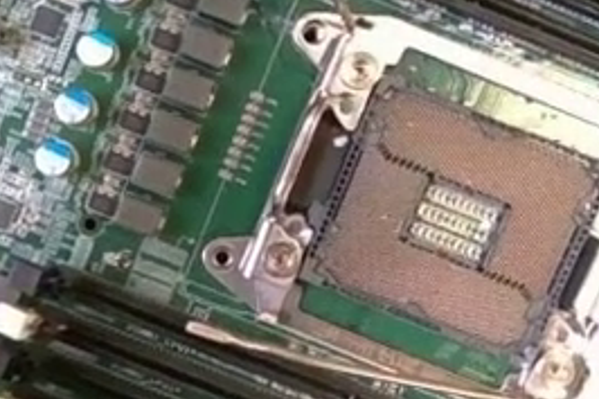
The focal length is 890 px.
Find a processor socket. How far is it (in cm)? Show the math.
Pixel: (460, 217)
Edge pixels: (342, 177), (573, 267)
Apparent size = √((573 - 342)² + (267 - 177)²) = 248 px
True size ≈ 5.7 cm
Distance = focal length · true size / apparent size = 890 · 5.7 / 248 = 20.5 cm
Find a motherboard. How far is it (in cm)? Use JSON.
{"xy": [474, 296], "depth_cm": 20.7}
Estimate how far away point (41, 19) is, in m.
0.206
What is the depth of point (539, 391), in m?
0.207
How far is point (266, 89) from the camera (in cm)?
20.6
